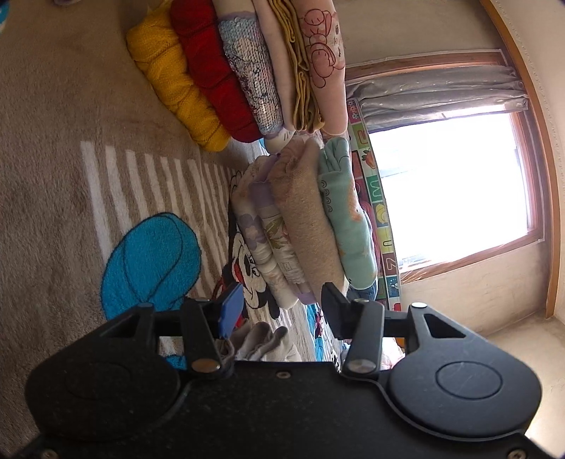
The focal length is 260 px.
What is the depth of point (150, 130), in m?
0.206
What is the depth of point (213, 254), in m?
0.273
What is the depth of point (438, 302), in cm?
166.3
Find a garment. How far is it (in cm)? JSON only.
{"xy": [350, 224], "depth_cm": 33.0}
